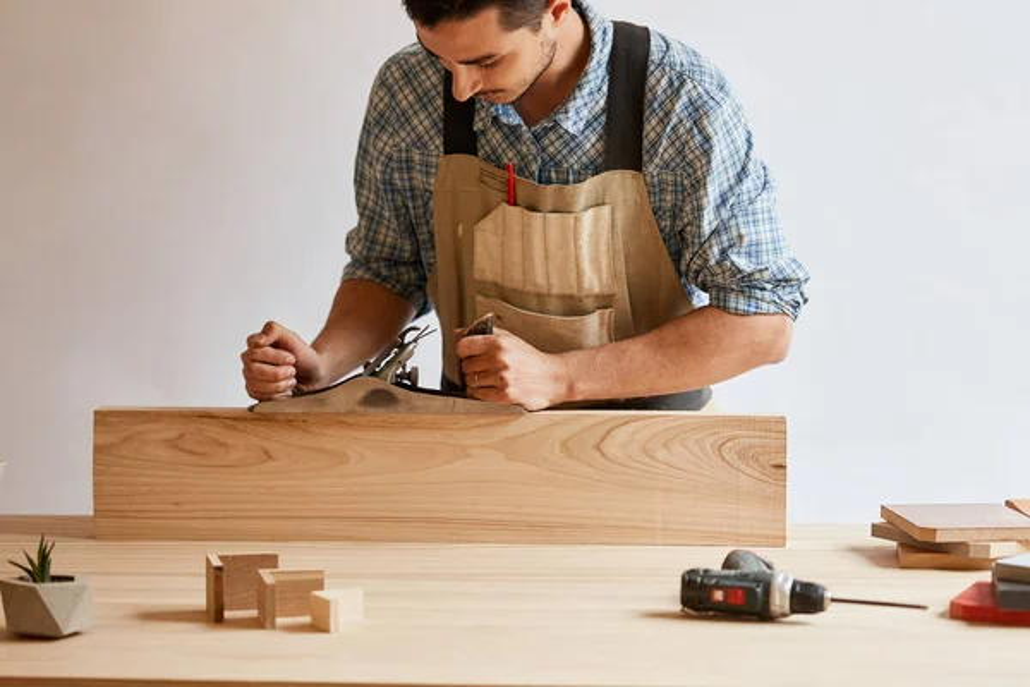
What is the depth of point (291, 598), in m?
2.44
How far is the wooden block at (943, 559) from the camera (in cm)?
269.1
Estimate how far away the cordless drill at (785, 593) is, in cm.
243.1
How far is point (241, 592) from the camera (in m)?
2.46
